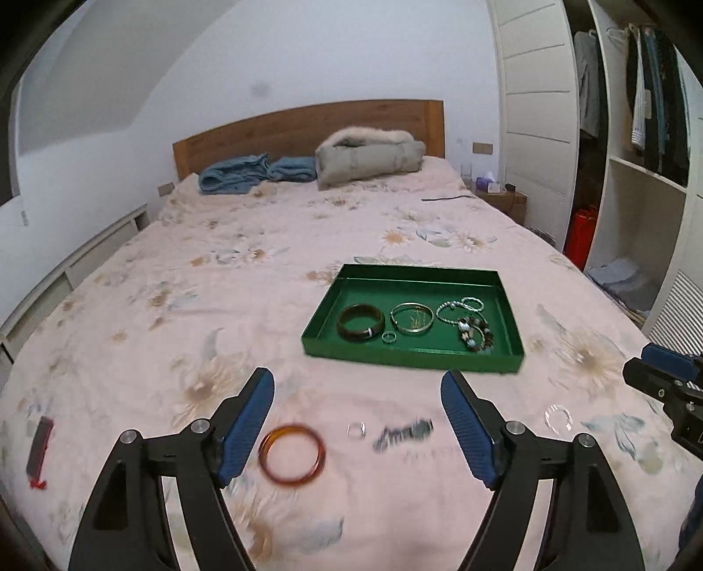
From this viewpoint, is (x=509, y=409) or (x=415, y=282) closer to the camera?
(x=509, y=409)

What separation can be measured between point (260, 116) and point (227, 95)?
0.32 meters

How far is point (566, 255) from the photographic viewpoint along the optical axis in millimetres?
1222

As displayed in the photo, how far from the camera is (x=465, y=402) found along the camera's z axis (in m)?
0.09

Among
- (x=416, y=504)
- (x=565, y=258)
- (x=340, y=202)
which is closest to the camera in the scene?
(x=416, y=504)

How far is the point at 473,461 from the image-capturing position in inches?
2.78

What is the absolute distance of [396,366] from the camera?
0.34 metres

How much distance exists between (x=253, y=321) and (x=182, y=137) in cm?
182.6

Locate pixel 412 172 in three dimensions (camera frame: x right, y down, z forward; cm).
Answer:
(29.6, -55.8, 122.9)

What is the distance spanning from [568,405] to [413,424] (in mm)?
207

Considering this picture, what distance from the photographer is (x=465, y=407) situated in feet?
0.28

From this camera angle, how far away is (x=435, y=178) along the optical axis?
3.913 ft

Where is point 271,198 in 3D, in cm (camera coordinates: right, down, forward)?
(-39.1, -42.3, 123.2)

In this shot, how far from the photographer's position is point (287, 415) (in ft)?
0.94

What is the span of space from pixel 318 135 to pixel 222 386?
5.228 feet

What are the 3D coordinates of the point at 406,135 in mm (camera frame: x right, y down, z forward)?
(285, -807, 1270)

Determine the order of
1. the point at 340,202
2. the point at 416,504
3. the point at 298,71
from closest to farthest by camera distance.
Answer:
the point at 416,504
the point at 340,202
the point at 298,71

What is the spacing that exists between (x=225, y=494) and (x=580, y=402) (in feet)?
1.42

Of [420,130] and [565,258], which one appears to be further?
[420,130]

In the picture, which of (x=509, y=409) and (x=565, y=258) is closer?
(x=509, y=409)

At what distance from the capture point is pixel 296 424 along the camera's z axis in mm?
273

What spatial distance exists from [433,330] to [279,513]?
0.32 m

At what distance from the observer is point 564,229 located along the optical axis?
111.7 cm
